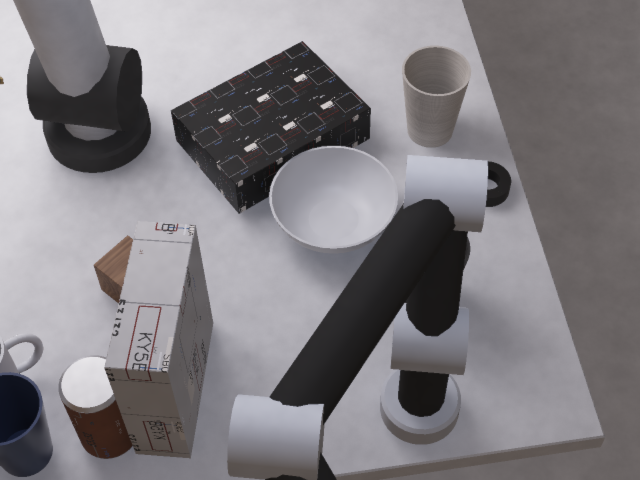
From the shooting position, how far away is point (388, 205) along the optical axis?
1350 mm

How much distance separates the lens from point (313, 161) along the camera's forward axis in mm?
1383

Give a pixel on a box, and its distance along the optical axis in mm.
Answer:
(161, 339), 1049 mm

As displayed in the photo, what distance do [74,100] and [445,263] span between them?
0.564 meters

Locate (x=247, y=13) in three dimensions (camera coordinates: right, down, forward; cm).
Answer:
(-10.6, -33.2, 159.3)

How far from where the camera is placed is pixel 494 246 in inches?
53.15

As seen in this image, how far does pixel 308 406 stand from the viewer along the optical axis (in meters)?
0.890

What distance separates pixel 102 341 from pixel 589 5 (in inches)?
62.83

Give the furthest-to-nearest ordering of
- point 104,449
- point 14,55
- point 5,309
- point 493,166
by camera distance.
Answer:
point 14,55 → point 493,166 → point 5,309 → point 104,449

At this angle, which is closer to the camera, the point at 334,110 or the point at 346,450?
the point at 346,450

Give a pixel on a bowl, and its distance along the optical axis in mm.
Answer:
(333,199), 1390 mm

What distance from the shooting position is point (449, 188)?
3.191 feet

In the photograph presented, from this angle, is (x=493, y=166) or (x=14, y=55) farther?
(x=14, y=55)

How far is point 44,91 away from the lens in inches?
52.75

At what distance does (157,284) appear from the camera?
3.560ft

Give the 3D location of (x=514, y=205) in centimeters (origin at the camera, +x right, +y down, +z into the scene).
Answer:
(24.8, -4.4, 138.6)

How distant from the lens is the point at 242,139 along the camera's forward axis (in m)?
1.373

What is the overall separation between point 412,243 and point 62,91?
1.898ft

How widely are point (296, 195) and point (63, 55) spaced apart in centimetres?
33.3
